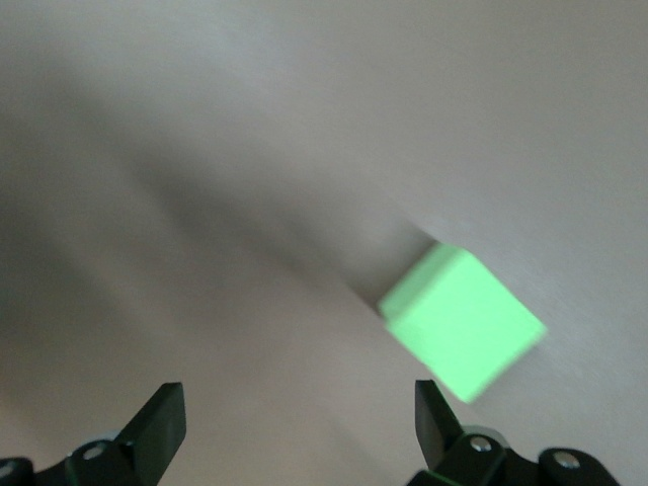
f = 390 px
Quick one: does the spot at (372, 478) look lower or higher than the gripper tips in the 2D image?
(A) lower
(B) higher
(A) lower
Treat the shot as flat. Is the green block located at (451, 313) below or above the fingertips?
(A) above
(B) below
(A) above
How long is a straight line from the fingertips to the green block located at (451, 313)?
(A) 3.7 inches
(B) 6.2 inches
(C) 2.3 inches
(A) 3.7 inches
